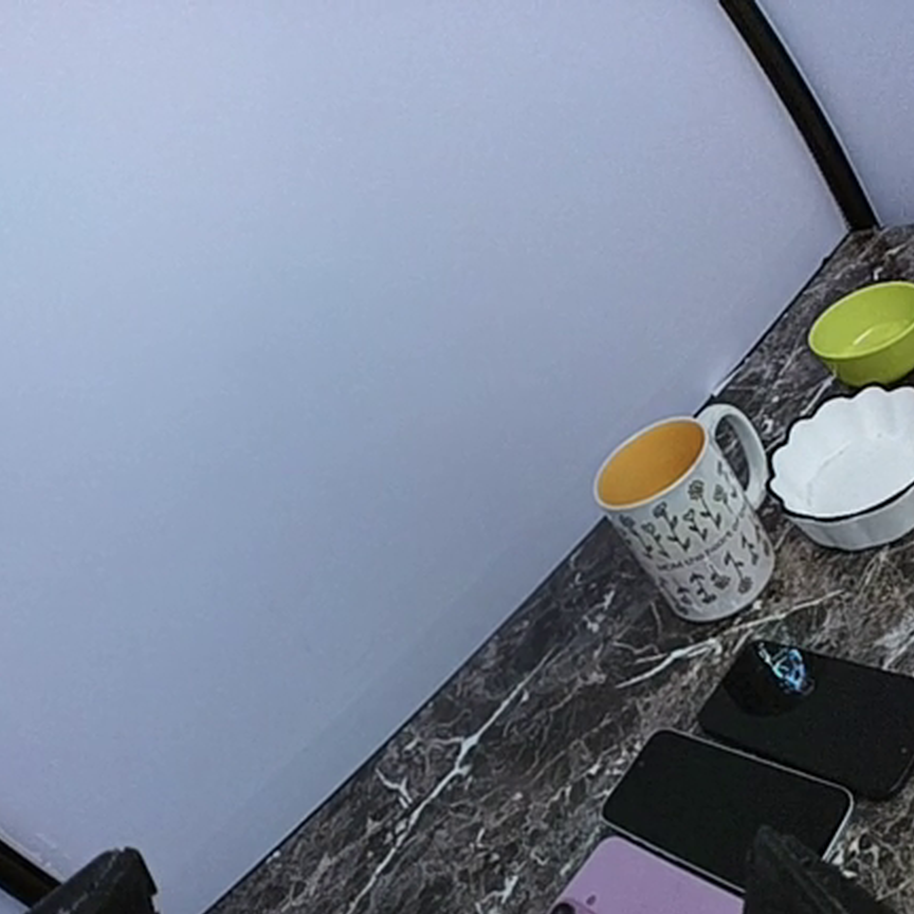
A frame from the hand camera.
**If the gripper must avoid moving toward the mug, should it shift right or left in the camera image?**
left

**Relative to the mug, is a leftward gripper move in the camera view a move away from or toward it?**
away from

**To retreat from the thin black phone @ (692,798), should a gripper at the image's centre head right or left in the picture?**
left

